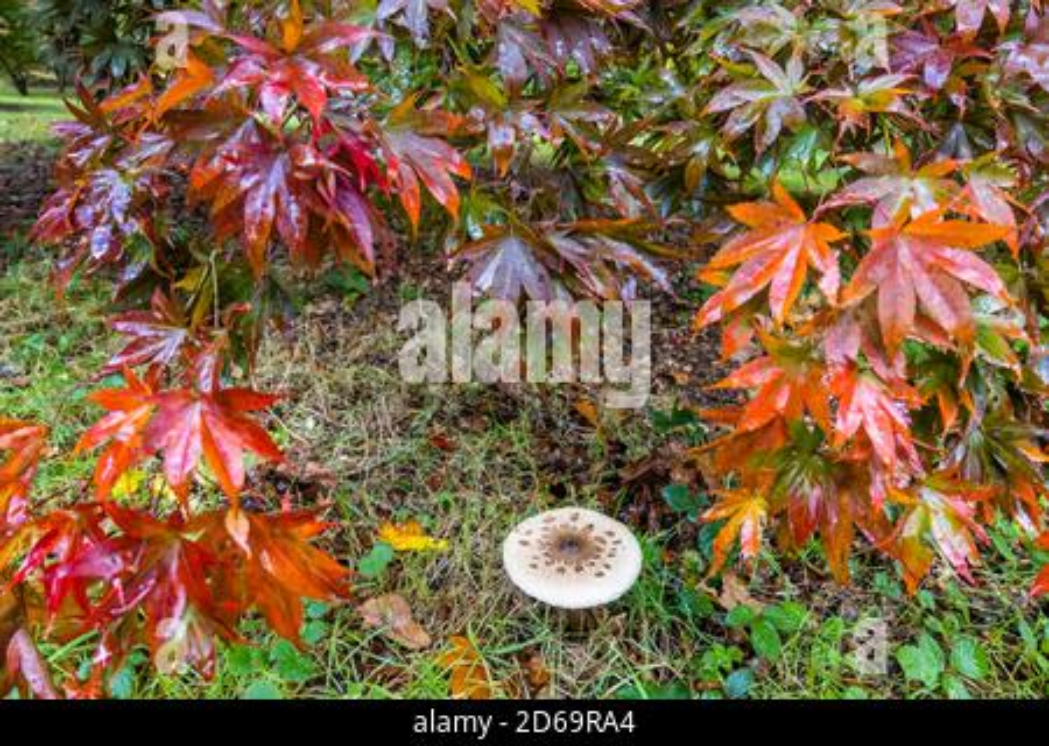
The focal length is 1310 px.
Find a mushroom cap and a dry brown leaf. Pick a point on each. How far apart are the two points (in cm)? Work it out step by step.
Mushroom cap: pixel (572, 558), depth ≈ 123.3 cm
Dry brown leaf: pixel (395, 621), depth ≈ 130.0 cm
Offset across the image ≈ 18.8 cm
Depth offset = 130.0 − 123.3 = 6.7 cm
Total distance = √(offset across the image² + depth offset²) = √(18.8² + 6.7²) = 20.0 cm
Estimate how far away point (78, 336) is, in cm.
177.7
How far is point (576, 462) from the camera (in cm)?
150.5
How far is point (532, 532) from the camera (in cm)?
127.5
